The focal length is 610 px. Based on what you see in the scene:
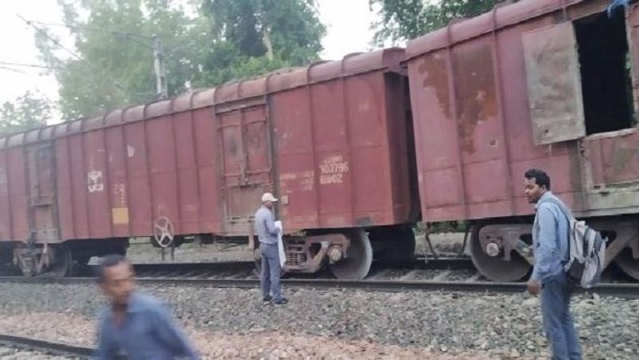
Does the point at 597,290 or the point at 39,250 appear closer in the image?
the point at 597,290

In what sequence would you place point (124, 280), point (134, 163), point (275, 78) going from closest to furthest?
point (124, 280) → point (275, 78) → point (134, 163)

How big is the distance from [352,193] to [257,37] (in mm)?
22011

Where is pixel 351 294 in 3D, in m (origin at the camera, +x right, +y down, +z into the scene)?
(0.47, 1.66, 8.94)

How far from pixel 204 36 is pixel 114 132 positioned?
2194cm

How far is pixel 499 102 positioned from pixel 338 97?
290cm

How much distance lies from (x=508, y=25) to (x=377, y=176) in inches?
120

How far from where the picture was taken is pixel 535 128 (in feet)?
26.6

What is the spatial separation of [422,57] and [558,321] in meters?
5.56

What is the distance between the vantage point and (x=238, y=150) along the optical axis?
11.7 metres

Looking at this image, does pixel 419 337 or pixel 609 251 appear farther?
pixel 609 251

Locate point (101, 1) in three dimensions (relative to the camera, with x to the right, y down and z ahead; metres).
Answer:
(-14.81, -12.12, 41.81)

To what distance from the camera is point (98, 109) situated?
34750mm

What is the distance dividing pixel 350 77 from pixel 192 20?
29.6 meters

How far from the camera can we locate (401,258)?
37.7 ft

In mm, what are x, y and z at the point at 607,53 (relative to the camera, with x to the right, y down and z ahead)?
(4529, -1985, 9664)

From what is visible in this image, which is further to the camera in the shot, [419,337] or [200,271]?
[200,271]

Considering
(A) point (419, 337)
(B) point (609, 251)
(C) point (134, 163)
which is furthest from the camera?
(C) point (134, 163)

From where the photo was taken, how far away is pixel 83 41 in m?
39.2

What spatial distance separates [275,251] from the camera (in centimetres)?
922

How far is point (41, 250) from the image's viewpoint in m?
15.6

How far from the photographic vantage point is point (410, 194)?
10289 millimetres

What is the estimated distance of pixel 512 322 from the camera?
21.3 feet
